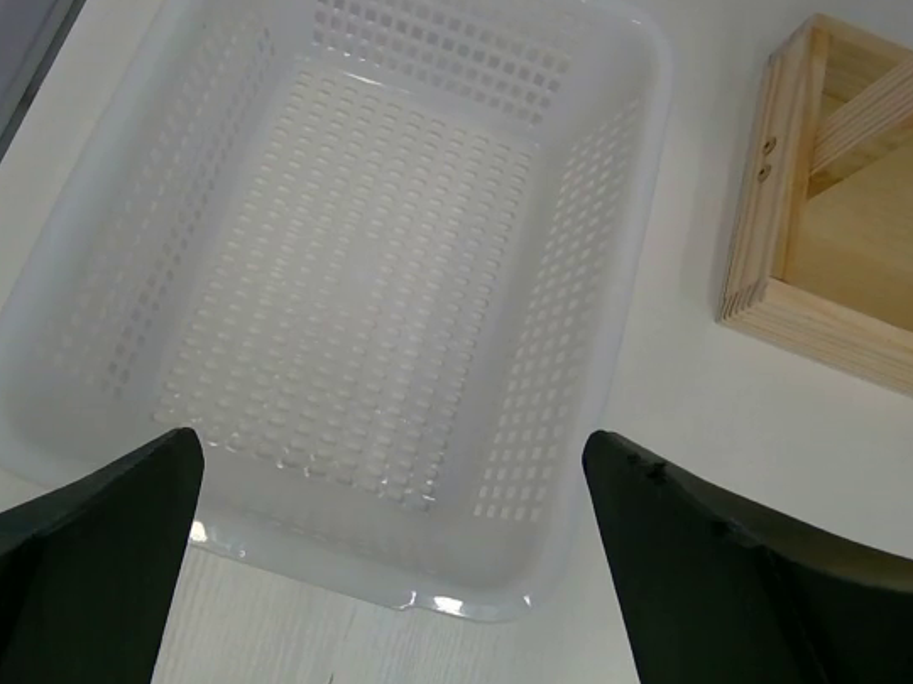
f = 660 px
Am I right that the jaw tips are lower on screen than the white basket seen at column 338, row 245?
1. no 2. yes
2
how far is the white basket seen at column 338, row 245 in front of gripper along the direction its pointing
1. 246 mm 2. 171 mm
1
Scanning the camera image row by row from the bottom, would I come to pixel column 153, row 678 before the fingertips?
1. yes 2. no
1
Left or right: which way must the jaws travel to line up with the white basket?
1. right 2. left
2
